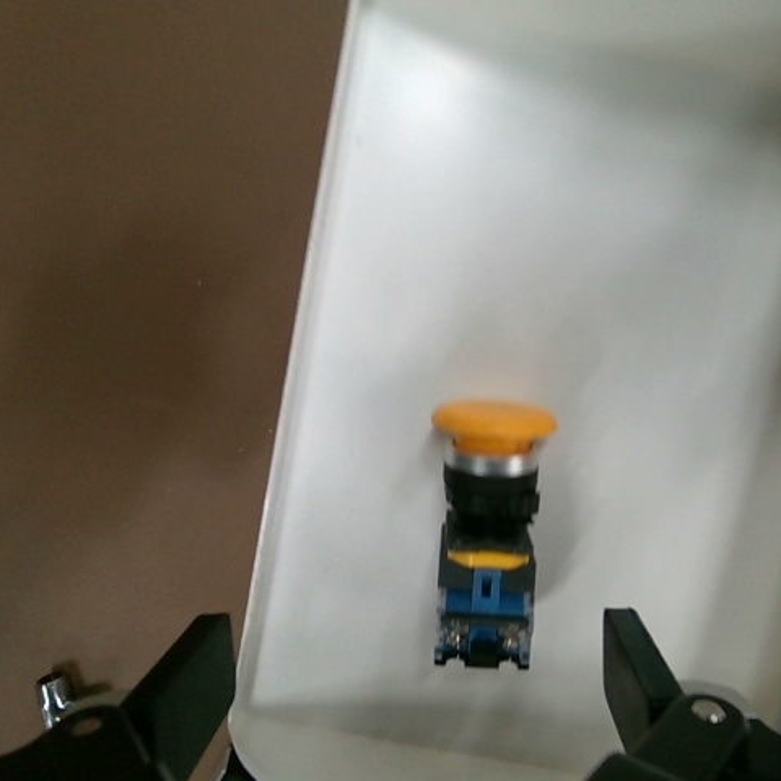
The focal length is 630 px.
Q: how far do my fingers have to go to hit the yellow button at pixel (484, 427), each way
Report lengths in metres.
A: 0.018 m right; 0.045 m up; 0.036 m forward
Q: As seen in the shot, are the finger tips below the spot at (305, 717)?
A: no
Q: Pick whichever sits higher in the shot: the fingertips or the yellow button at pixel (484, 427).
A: the yellow button at pixel (484, 427)
